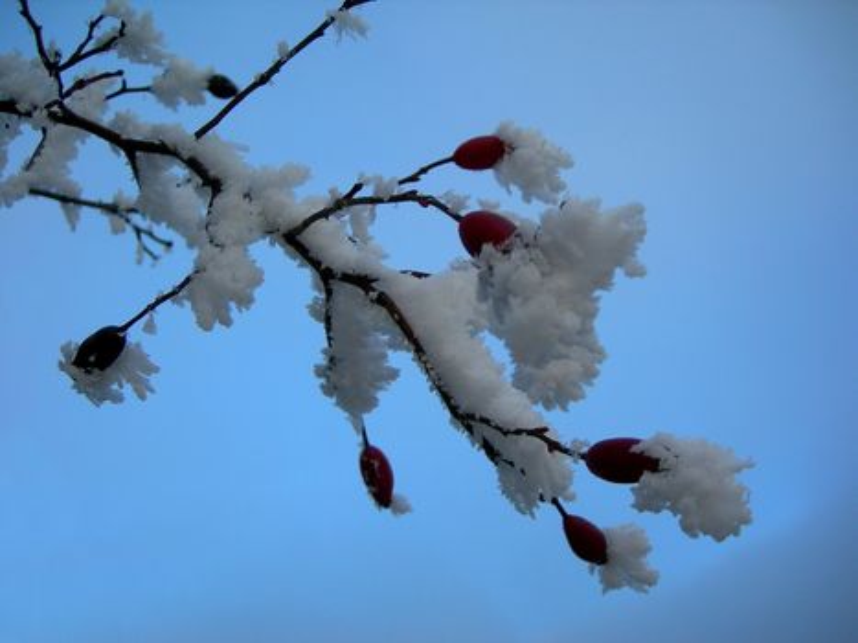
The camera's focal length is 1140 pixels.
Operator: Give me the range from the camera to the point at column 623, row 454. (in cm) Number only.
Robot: 27.7
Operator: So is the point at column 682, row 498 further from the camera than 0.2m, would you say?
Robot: Yes.
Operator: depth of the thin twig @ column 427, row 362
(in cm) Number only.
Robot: 29.6
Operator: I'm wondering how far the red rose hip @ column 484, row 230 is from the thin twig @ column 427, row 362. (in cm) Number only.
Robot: 4.1
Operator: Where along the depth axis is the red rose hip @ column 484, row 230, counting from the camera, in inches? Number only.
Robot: 10.9
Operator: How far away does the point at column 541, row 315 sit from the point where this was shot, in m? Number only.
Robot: 0.259
